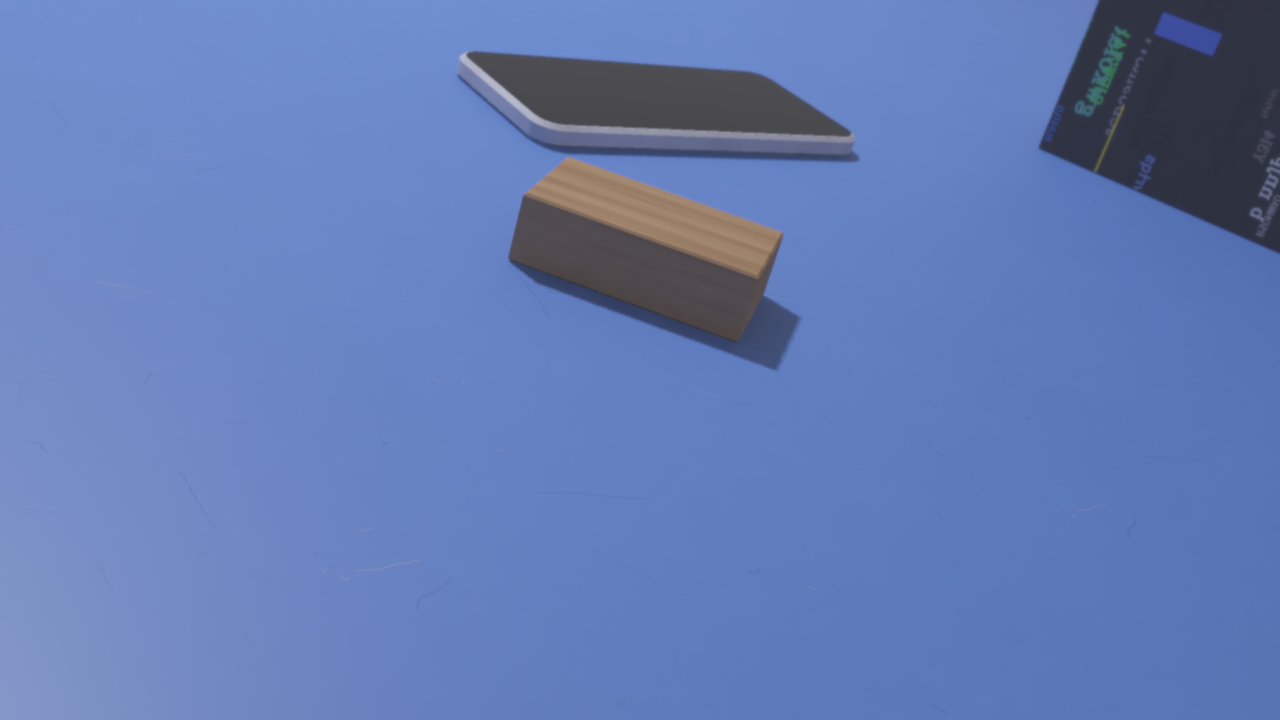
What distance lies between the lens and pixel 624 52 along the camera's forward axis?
61.4 cm

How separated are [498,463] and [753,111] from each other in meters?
0.29

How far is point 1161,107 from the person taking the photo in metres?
0.62

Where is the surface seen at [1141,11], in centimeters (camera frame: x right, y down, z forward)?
(21.3, -14.8, 61.3)

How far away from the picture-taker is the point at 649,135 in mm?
506

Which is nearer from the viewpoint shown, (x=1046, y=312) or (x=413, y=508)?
(x=413, y=508)

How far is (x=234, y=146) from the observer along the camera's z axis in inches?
16.50

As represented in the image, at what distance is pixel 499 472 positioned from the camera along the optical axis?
30.5cm

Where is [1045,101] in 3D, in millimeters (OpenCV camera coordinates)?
(208, -132, 739)

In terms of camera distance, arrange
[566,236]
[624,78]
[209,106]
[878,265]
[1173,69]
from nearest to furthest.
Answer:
[566,236]
[209,106]
[878,265]
[624,78]
[1173,69]

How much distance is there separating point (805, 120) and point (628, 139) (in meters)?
0.10

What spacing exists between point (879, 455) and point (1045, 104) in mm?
433

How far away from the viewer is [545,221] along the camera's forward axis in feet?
1.28

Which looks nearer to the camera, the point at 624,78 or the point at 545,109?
the point at 545,109

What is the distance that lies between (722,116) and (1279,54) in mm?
236

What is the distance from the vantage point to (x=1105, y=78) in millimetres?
628

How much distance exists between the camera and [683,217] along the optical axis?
15.95 inches

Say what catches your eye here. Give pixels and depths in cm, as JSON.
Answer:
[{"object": "phone", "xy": [650, 106], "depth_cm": 52.9}]
